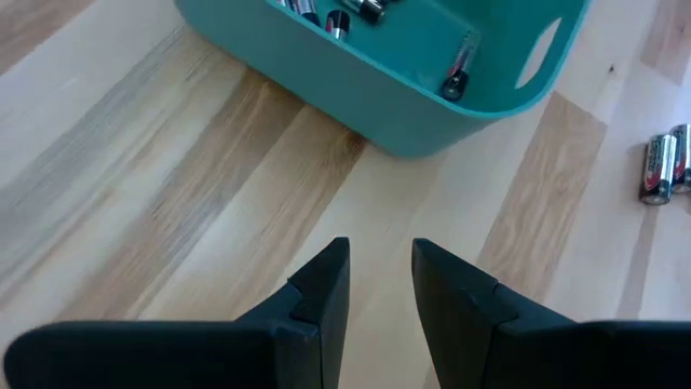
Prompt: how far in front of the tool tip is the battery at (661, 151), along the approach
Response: about 13.0cm

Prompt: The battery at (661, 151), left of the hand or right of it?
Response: right

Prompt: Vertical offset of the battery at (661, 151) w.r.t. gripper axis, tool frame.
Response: up 0.6cm

